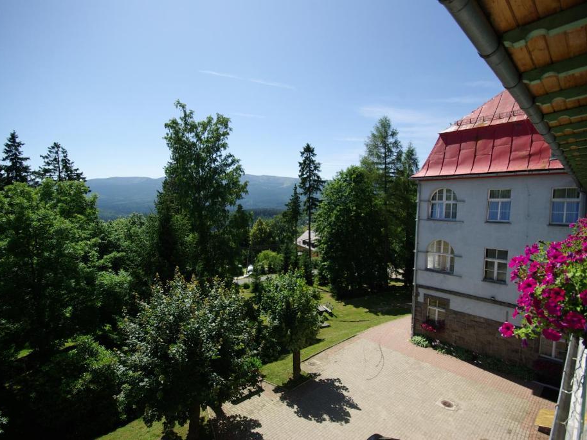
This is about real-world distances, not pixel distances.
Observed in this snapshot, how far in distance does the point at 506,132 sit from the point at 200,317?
15584mm

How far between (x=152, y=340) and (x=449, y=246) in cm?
1449

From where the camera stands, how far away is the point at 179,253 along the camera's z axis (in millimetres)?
22589

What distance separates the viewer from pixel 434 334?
16813 millimetres

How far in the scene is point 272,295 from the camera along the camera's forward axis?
13463mm

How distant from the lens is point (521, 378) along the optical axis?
13.7 m

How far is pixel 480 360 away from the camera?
14.9 meters

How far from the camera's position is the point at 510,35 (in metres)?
2.61

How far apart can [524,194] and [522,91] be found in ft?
41.3

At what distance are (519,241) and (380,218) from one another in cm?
1810

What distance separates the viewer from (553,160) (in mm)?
12707

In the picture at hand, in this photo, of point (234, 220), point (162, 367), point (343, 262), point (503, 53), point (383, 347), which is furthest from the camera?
point (343, 262)

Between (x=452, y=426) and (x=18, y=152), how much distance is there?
5129 cm

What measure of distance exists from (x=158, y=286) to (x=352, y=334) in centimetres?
1307

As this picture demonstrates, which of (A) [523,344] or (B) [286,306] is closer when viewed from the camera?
(A) [523,344]

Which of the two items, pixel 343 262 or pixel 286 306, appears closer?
pixel 286 306

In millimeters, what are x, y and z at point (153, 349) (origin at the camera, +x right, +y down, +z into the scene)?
(-3881, 3587, 8531)

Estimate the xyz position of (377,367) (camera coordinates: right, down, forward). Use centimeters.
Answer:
(407, 720, 1510)

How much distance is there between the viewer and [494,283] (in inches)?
568

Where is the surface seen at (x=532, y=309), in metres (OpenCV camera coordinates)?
(2.87, 1.08, 3.73)

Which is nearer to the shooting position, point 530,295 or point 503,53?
point 503,53

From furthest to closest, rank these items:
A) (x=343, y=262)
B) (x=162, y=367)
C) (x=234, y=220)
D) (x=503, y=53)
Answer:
1. (x=343, y=262)
2. (x=234, y=220)
3. (x=162, y=367)
4. (x=503, y=53)

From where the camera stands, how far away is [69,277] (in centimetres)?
1601
